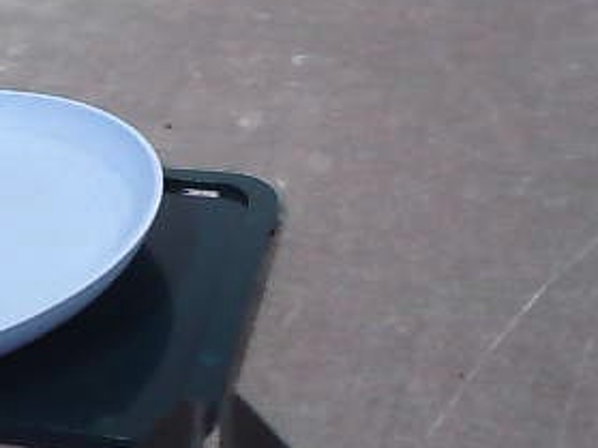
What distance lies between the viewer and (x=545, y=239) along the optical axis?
0.40 meters

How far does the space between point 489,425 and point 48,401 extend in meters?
0.14

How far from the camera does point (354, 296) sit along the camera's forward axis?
36.5 cm

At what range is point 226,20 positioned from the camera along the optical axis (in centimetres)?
60.9

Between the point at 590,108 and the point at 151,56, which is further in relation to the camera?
the point at 151,56

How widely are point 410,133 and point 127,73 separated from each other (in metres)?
0.16

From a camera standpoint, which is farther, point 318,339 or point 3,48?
point 3,48

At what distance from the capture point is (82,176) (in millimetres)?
400

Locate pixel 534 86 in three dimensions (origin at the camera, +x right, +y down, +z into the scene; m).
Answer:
(0.125, -0.073, 0.530)

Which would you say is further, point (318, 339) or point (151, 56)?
point (151, 56)

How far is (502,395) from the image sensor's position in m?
0.32

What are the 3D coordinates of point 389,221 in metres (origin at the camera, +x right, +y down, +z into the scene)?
(0.037, -0.001, 0.410)

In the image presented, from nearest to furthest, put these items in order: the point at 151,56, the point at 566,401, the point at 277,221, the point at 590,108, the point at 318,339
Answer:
the point at 566,401 → the point at 318,339 → the point at 277,221 → the point at 590,108 → the point at 151,56

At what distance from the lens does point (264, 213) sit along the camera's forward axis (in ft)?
1.30

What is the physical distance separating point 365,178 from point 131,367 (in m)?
0.16

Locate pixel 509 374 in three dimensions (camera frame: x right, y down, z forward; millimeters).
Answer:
(69, 50, 332)

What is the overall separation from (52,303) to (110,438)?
44 millimetres

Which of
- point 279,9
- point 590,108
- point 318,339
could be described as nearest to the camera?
point 318,339

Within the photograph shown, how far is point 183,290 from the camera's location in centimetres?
35.6

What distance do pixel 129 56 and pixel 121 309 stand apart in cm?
24.8

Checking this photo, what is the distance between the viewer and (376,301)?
1.190ft

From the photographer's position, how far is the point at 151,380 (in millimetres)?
313

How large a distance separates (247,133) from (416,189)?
0.301ft
